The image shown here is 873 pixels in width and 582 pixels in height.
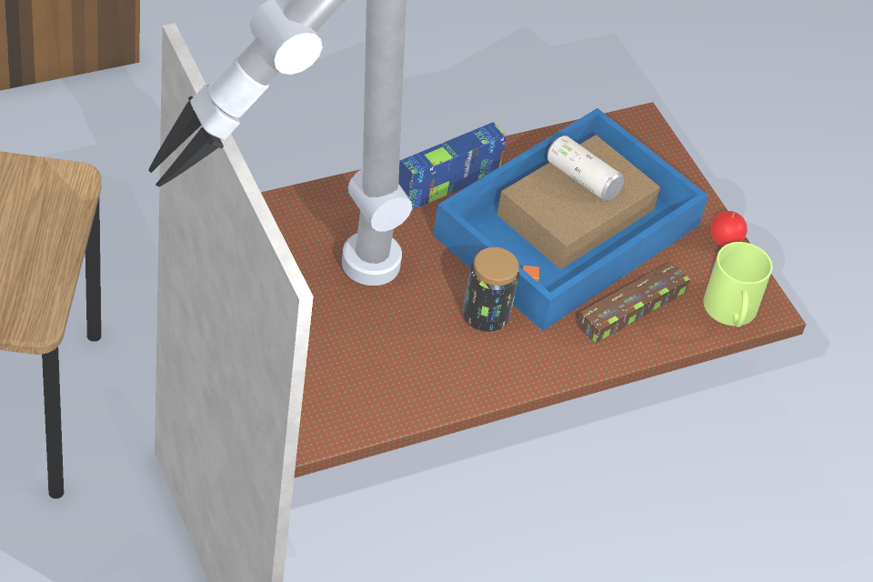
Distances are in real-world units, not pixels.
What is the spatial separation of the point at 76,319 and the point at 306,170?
0.635 metres

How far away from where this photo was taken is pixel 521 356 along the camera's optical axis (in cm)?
322.1

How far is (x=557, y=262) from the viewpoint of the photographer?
3.344 meters

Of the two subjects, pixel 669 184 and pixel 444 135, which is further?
pixel 444 135

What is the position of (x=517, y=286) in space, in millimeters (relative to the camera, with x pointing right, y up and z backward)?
(130, 7, -3254)

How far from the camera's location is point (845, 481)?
13.067 feet

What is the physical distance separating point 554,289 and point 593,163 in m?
0.226

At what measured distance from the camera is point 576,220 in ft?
10.973

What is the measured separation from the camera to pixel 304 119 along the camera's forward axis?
447.2 centimetres

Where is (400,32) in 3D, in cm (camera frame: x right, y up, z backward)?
(-5.1, 36.8, -289.1)

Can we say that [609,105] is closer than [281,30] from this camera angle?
No

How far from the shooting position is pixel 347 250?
3.279 meters

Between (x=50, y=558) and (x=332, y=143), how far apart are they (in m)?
1.210

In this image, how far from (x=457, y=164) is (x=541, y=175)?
0.142 m

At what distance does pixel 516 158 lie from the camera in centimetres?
340.5

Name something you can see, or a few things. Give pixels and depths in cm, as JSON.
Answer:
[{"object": "box", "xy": [633, 302], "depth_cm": 327.6}]

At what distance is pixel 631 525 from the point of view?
385.5cm

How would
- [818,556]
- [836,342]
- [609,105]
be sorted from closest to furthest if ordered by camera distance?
[818,556], [836,342], [609,105]
